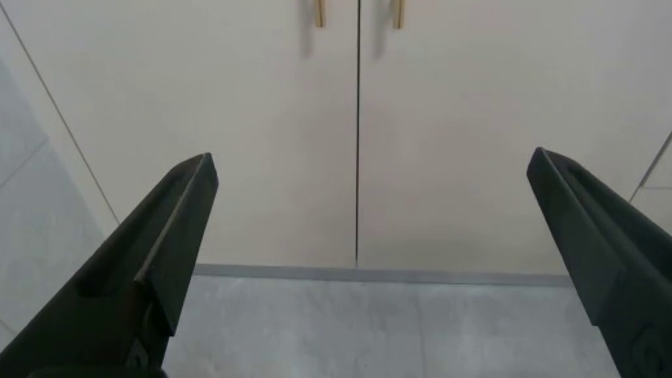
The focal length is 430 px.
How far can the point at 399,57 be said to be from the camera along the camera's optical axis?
460 mm

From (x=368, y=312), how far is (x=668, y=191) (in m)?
0.51

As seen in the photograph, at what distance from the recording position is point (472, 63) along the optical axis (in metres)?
0.46

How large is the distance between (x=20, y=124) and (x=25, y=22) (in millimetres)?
136

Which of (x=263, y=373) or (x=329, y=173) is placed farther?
(x=263, y=373)

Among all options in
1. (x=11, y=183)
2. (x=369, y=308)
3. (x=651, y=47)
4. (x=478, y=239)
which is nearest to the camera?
(x=651, y=47)

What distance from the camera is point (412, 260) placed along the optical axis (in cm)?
70.1

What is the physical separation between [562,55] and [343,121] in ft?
0.84

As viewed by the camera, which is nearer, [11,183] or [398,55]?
[398,55]

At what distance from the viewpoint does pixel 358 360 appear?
28.40 inches

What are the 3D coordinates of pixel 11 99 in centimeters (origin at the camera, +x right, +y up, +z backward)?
(-40.6, 11.2, -51.5)

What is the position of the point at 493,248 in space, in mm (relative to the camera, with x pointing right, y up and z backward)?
(252, -97, -666)

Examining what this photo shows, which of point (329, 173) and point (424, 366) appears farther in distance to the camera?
point (424, 366)

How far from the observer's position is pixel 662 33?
1.379 ft

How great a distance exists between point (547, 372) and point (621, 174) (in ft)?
1.21

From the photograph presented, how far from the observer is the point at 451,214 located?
0.62 meters

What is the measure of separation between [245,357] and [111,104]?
0.47 meters

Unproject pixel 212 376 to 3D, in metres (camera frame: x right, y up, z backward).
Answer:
(-0.212, -0.320, -0.710)

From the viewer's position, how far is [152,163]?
23.28 inches

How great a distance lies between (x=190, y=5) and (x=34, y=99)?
267mm

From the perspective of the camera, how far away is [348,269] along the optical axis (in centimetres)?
79.9

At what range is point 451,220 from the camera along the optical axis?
2.066ft

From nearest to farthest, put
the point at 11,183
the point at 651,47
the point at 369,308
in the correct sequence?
1. the point at 651,47
2. the point at 11,183
3. the point at 369,308
